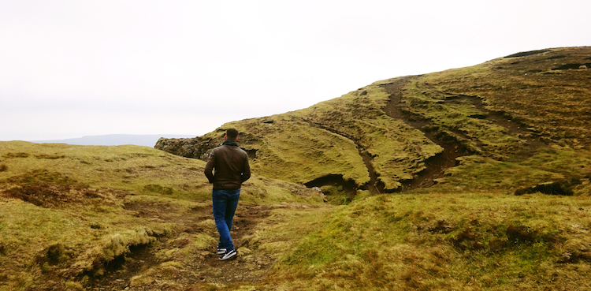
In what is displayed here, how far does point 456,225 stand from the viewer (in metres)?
9.65

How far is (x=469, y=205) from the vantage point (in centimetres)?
1127

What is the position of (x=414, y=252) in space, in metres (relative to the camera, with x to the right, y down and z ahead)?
(4.02, 3.61, 8.96)

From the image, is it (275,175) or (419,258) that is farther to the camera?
(275,175)

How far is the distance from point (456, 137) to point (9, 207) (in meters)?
56.4

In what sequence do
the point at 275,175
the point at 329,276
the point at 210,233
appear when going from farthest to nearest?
1. the point at 275,175
2. the point at 210,233
3. the point at 329,276

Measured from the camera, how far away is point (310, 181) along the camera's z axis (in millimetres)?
53344

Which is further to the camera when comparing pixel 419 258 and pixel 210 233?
pixel 210 233

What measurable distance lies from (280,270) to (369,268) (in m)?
3.53

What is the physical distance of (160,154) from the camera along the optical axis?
42312mm

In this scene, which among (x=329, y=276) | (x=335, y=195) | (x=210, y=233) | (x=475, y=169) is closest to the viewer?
(x=329, y=276)

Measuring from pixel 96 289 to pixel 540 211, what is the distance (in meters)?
15.2

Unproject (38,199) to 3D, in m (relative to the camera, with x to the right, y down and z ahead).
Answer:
(-15.21, 3.21, 15.74)

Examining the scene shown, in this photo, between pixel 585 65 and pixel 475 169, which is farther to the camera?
pixel 585 65

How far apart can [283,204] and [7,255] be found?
66.6 ft

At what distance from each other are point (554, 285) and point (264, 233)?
12.5 metres

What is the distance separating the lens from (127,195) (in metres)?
23.5

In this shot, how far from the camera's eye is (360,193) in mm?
41719

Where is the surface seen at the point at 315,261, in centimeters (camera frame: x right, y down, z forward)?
(78, 448, 1030)

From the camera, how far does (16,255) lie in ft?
30.6

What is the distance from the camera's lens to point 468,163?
39219 millimetres

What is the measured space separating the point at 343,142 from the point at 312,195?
27.3m

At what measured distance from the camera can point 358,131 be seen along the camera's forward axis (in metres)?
70.6
